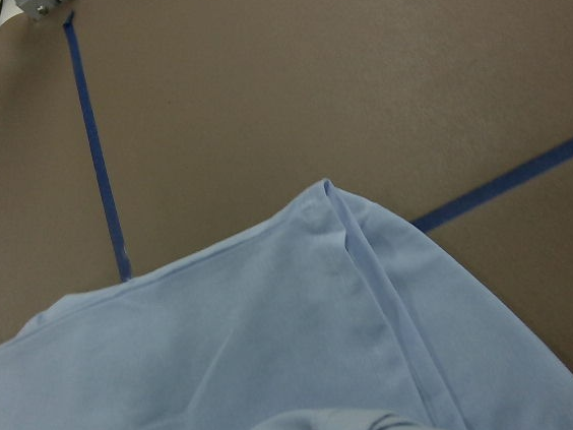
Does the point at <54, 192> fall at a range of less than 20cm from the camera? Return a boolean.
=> false
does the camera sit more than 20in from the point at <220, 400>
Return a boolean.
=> false
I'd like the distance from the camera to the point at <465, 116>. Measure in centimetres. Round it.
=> 29cm
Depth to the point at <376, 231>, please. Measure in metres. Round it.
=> 0.28m
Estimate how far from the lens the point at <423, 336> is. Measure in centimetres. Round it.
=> 25cm
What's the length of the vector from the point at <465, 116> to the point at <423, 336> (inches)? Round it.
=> 5in
